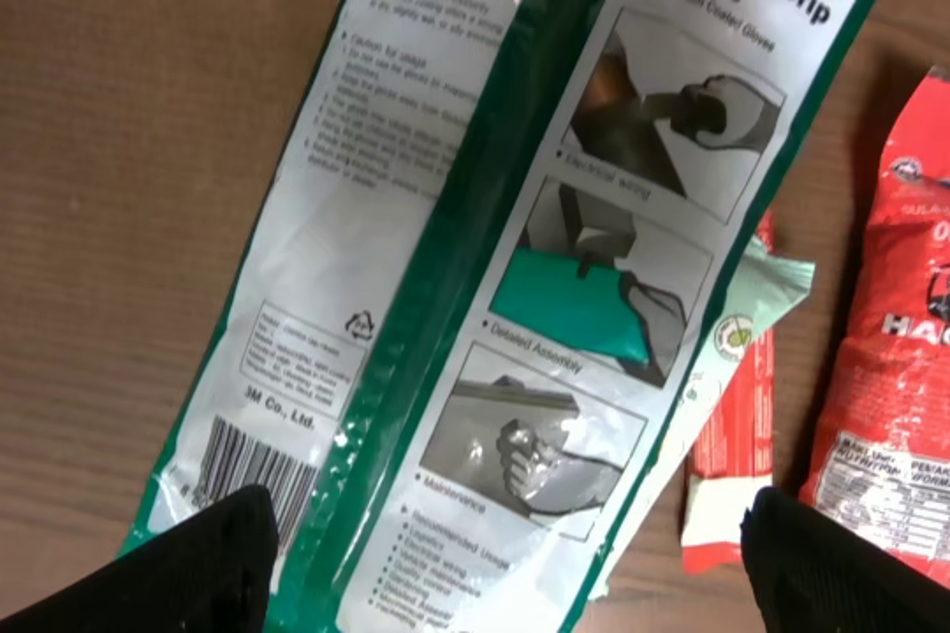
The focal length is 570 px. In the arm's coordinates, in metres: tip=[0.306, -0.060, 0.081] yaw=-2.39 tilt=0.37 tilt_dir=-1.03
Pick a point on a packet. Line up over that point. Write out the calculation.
Packet: at (444, 438)
Where the gripper would land: (484, 421)
Offset right in the image ≈ -0.010 m
Offset up in the image ≈ -0.005 m
Image right, in the arm's axes = (cos(yaw), sin(yaw)) = (cos(-2.39), sin(-2.39)) = (-0.731, -0.683)
Image up, in the arm's axes = (-sin(yaw), cos(yaw)) = (0.683, -0.731)
Move = offset right × image right + offset up × image up = -0.010 × (-0.731, -0.683) + (-0.005) × (0.683, -0.731) = (0.004, 0.010) m
New position = tip + move = (0.306, -0.060) + (0.004, 0.010) = (0.310, -0.050) m
Length of the move = √(0.004² + 0.010²) = 0.011 m
Lined up before the move (within 0.02 m)? 0.011 < 0.02, so yes
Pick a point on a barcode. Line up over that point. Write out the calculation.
Barcode: at (241, 465)
Where the gripper would land: (484, 421)
Offset right in the image ≈ -0.069 m
Offset up in the image ≈ -0.017 m
Image right, in the arm's axes = (cos(yaw), sin(yaw)) = (cos(-2.39), sin(-2.39)) = (-0.731, -0.683)
Image up, in the arm's axes = (-sin(yaw), cos(yaw)) = (0.683, -0.731)
Move = offset right × image right + offset up × image up = -0.069 × (-0.731, -0.683) + (-0.017) × (0.683, -0.731) = (0.039, 0.060) m
New position = tip + move = (0.306, -0.060) + (0.039, 0.060) = (0.345, 0.000) m
Length of the move = √(0.039² + 0.060²) = 0.072 m
Lined up before the move (within 0.02 m)? 0.072 ≥ 0.02, so no
